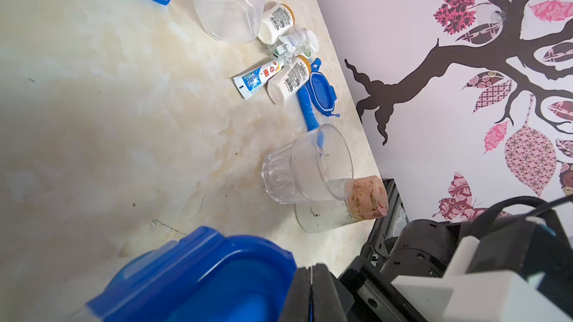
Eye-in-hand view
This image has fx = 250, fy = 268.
gap fingertips the cork-stoppered bottle	8.4 inches
